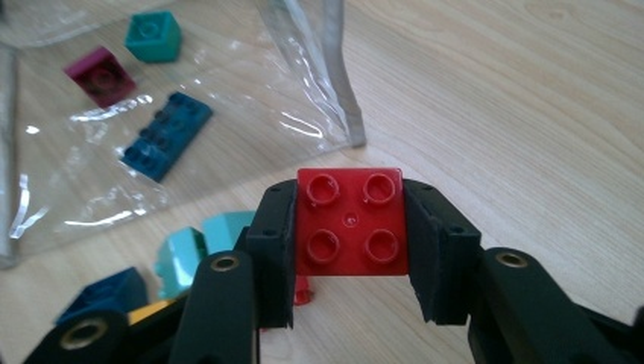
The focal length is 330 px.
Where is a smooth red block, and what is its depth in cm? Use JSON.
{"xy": [350, 208], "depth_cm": 10.0}
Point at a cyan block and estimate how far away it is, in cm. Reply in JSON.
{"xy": [181, 251], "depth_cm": 17.1}
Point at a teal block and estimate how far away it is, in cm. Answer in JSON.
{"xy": [152, 40], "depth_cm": 25.0}
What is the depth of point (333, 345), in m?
0.176
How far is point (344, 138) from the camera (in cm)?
22.2
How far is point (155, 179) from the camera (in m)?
0.218
